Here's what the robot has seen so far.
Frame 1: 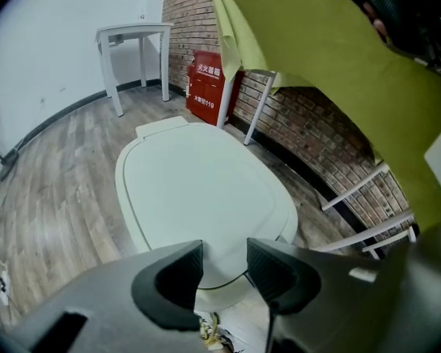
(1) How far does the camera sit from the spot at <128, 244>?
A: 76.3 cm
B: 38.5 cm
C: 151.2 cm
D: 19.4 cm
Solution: B
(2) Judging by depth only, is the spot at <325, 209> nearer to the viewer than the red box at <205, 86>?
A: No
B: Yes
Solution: B
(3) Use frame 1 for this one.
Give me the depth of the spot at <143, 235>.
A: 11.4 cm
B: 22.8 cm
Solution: A
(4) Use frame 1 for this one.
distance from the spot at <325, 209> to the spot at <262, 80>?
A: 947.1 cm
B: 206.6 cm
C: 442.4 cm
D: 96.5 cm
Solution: D
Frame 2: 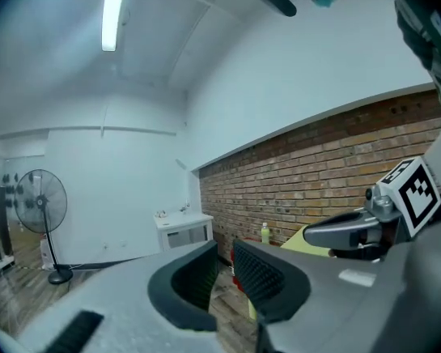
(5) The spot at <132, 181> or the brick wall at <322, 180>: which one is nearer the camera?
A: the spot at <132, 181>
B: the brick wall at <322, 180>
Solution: B
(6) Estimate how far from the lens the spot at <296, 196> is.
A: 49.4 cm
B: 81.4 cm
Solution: B
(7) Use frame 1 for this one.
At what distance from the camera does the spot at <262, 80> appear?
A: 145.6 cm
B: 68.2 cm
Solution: B
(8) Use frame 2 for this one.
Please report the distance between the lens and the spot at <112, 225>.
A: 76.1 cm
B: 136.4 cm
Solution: B
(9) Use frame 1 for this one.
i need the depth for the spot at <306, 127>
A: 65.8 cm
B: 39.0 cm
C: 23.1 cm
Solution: A
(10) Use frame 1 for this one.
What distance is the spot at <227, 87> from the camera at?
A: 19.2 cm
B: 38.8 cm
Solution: B
